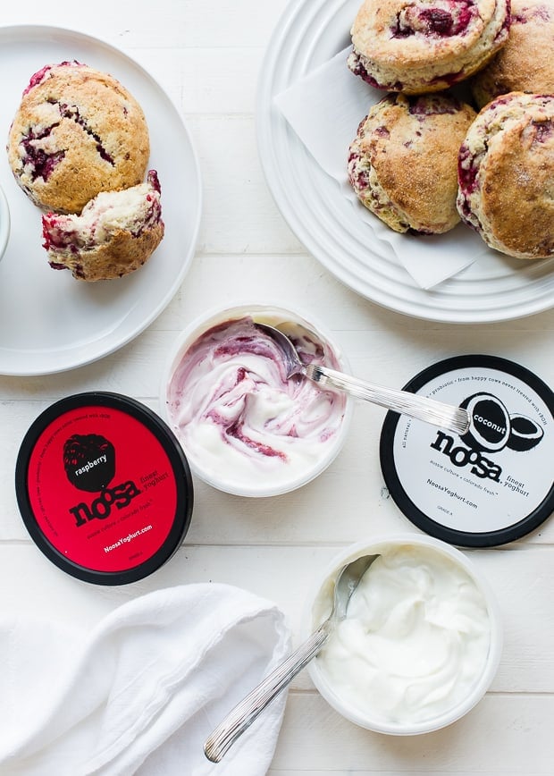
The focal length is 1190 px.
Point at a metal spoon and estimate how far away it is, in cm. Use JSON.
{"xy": [286, 666], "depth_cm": 68.0}
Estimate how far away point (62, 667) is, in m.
0.71
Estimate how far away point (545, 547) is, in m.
0.72
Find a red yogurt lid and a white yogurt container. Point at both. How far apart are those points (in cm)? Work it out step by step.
Red yogurt lid: at (104, 487), depth ≈ 70.9 cm
White yogurt container: at (407, 637), depth ≈ 70.1 cm
Difference across the image ≈ 19.9 cm
Depth difference = 70.9 - 70.1 = 0.8 cm
Distance = √(difference across the image² + depth difference²) = √(19.9² + 0.8²) = 19.9 cm
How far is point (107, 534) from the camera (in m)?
0.71
